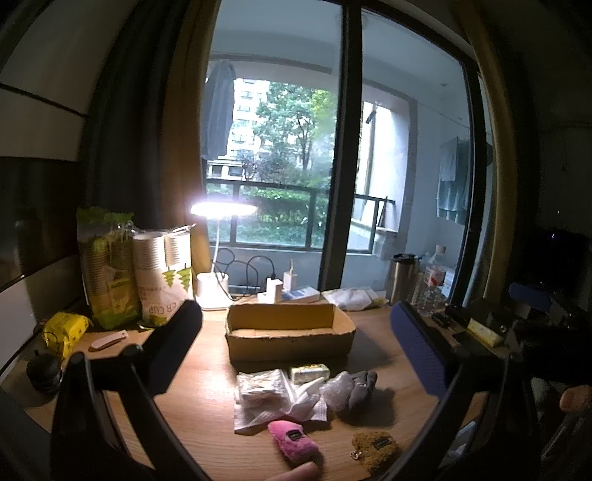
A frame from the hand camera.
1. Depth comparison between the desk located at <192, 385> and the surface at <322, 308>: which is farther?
surface at <322, 308>
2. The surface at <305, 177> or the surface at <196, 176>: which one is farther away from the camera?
surface at <305, 177>
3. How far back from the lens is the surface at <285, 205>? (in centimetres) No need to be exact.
81
